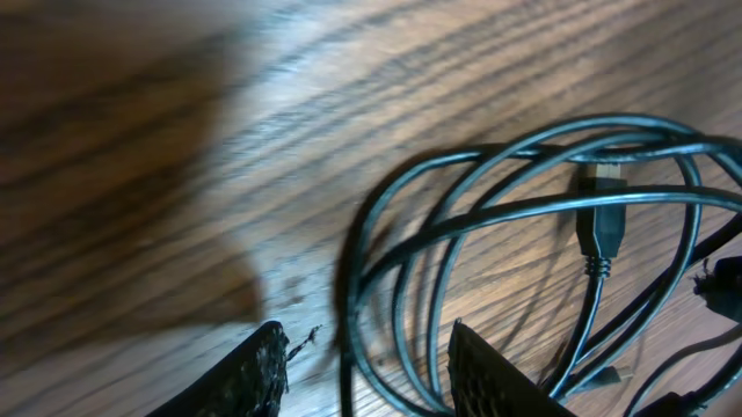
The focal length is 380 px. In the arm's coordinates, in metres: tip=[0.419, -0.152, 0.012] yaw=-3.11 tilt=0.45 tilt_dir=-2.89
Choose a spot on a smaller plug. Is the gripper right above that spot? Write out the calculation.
Smaller plug: at (720, 285)
Spot straight below the gripper: (343, 304)
Error right in the picture ≈ 0.128 m
Error up in the picture ≈ -0.005 m (as if seen from straight overhead; perspective puts the point's pixel above the landing spot)
Picture right, in the arm's axes = (cos(yaw), sin(yaw)) = (cos(-3.11), sin(-3.11)) = (-1.000, -0.032)
Picture up, in the arm's axes = (-sin(yaw), cos(yaw)) = (0.032, -1.000)
Move = error right × picture right + error up × picture up = 0.128 × (-1.000, -0.032) + (-0.005) × (0.032, -1.000) = (-0.128, 0.001) m
New position = tip + move = (0.419, -0.152) + (-0.128, 0.001) = (0.291, -0.151) m
Distance to move = √((-0.128)² + 0.001²) = 0.128 m
Lined up (within 0.02 m)? 0.128 ≥ 0.02, so no
